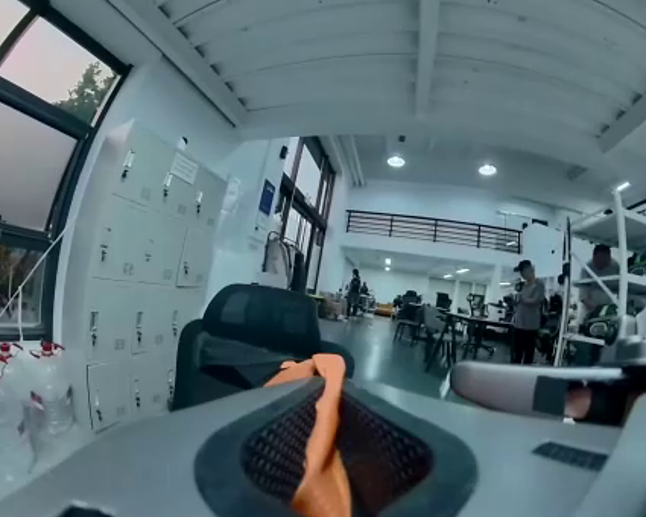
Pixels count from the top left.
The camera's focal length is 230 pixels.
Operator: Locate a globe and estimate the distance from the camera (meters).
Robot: I can't spot any globe.
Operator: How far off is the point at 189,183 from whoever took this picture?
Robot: 1.42 m
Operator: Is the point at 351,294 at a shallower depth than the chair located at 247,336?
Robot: No
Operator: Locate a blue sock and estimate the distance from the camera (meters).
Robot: I can't see the blue sock here.
